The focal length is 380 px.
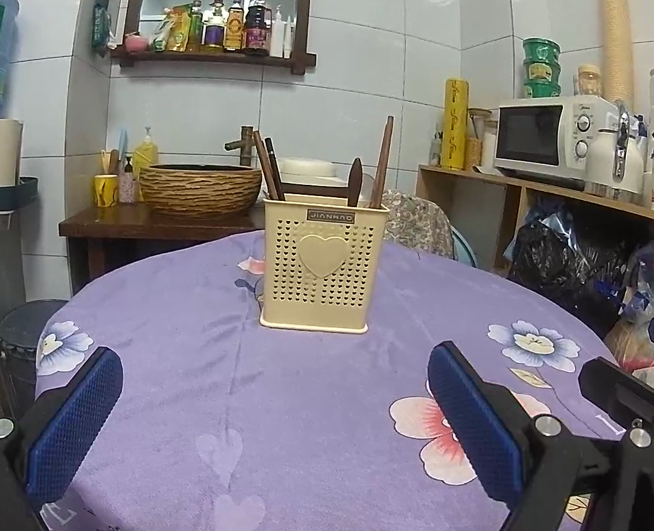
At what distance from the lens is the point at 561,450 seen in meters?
0.063

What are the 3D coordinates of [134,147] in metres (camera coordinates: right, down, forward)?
(-0.716, -0.441, 1.245)

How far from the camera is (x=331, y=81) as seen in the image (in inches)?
54.48

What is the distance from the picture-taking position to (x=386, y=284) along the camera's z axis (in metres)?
0.636

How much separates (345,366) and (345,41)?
4.546 ft

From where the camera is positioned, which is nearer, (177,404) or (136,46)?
(177,404)

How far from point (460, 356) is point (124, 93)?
1.489 m

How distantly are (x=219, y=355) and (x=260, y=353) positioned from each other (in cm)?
4.5

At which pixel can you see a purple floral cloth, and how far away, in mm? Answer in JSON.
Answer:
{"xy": [306, 443], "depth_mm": 275}

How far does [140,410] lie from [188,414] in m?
0.041

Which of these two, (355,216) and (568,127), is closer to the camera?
(355,216)

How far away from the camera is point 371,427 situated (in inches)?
11.88

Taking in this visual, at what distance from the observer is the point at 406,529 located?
0.201 metres

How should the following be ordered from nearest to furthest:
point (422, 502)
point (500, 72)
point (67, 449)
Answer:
point (67, 449), point (422, 502), point (500, 72)

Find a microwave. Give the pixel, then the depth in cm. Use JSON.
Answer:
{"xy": [548, 136], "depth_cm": 98.1}

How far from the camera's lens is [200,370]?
1.129ft

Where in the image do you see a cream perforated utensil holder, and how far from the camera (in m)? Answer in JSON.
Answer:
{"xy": [321, 267], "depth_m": 0.436}

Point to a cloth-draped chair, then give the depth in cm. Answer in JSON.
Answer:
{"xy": [417, 226], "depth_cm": 113.1}

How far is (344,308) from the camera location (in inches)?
18.02

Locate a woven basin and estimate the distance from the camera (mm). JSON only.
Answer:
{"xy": [200, 189], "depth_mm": 965}

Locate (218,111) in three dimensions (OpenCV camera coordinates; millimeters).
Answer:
(-397, -576, 1303)

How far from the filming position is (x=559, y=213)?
0.925 m
